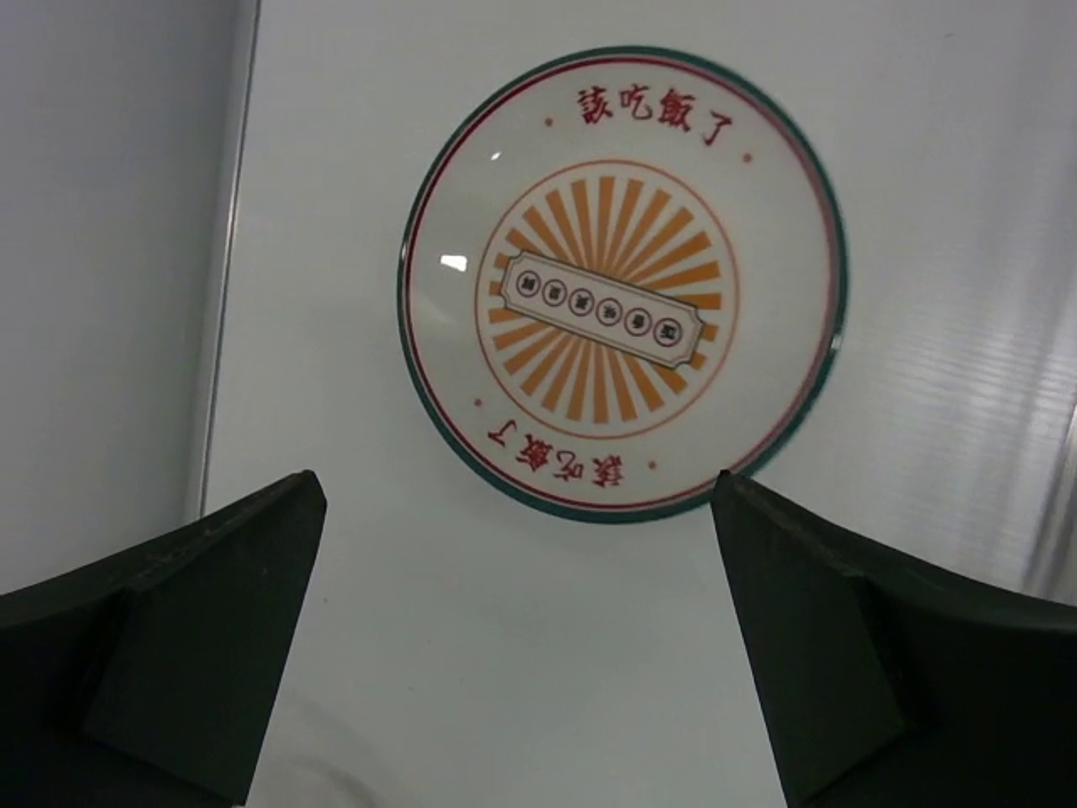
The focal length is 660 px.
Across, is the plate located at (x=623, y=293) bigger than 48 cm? No.
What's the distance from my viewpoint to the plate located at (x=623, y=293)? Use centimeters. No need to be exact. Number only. 29
